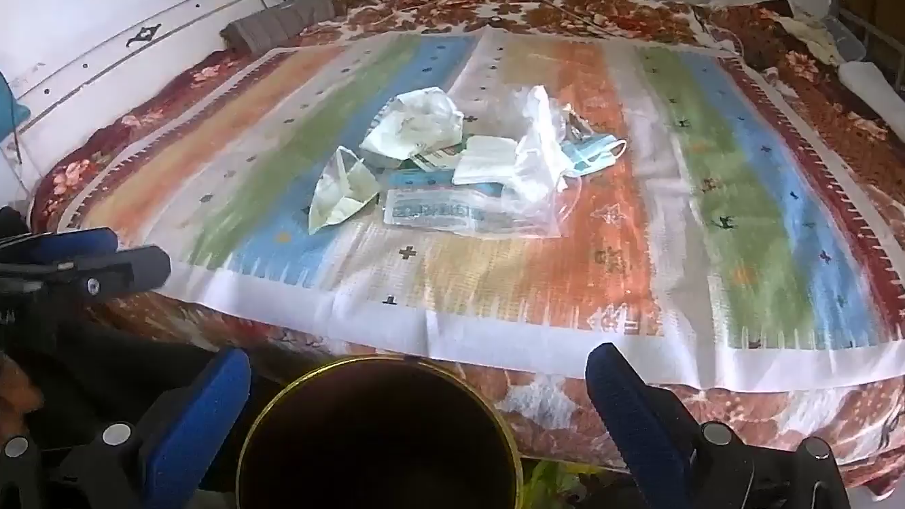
After the wrist spins the camera half a turn around its viewing axis, where would the white tissue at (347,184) be relative to the blue face mask: left or right?
=> right
Sorting the white tissue and the blue face mask by pixel x in descending order, which comes first, the white tissue or the blue face mask?
=> the blue face mask
